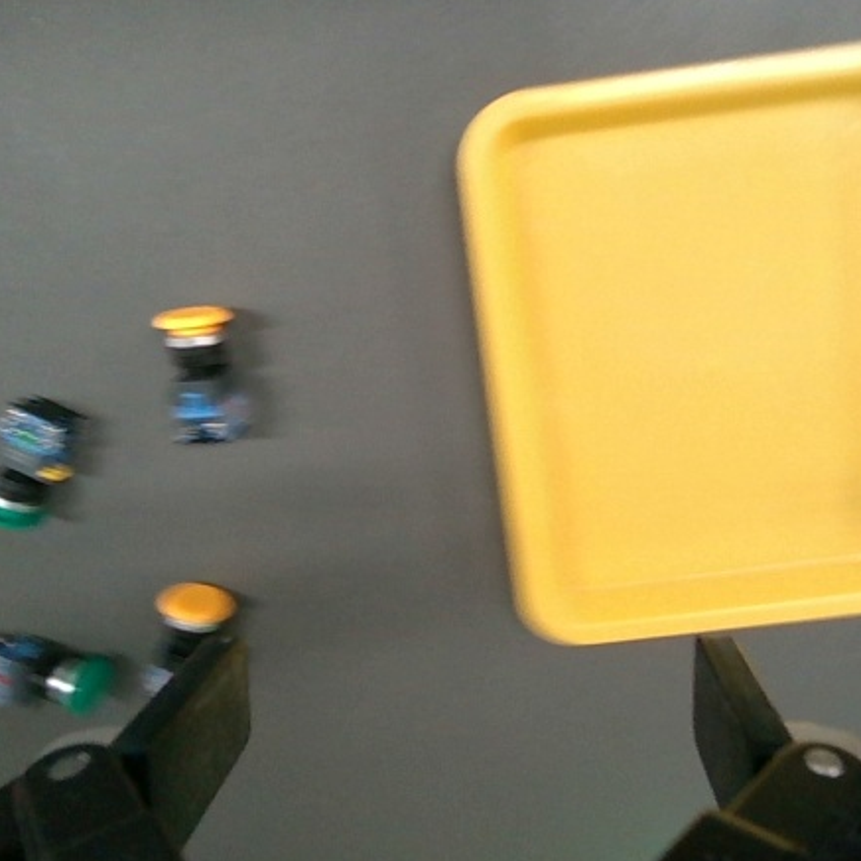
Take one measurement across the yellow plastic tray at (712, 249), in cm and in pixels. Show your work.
True size ≈ 33.4 cm
Edge pixels: (697, 67), (765, 622)
Size in pixels = √((765 - 697)² + (622 - 67)²) = 559 px
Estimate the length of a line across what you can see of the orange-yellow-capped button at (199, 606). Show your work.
True size ≈ 4.8 cm
Edge pixels: (156, 606), (235, 606)
Size in pixels = 235 - 156 = 79 px
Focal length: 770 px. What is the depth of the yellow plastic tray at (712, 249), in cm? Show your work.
Depth = focal length × true size / size in pixels = 770 × 33.4 / 559 = 46.0 cm
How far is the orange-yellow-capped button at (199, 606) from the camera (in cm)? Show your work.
Depth = focal length × true size / size in pixels = 770 × 4.8 / 79 = 46.8 cm
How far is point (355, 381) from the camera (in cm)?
47.7
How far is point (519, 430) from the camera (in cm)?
44.9
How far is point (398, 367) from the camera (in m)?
0.474
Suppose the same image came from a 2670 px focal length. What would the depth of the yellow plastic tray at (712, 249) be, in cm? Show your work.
Depth = focal length × true size / size in pixels = 2670 × 33.4 / 559 = 159.5 cm
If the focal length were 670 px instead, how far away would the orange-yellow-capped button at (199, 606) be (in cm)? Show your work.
Depth = focal length × true size / size in pixels = 670 × 4.8 / 79 = 40.7 cm
